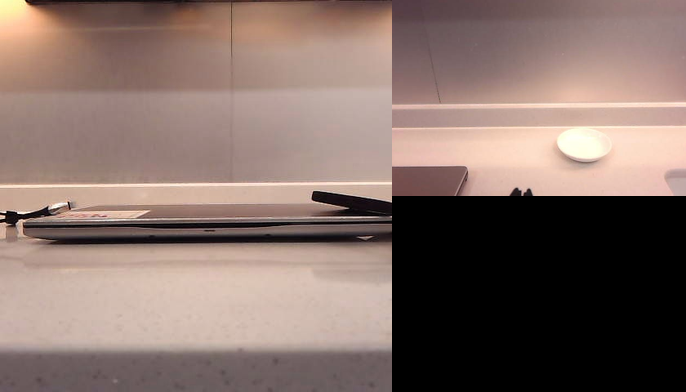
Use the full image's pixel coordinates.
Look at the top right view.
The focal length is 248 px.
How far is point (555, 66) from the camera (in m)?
0.530
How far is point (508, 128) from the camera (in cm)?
56.8
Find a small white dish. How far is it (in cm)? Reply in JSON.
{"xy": [584, 144], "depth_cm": 49.8}
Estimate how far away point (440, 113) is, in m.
0.562
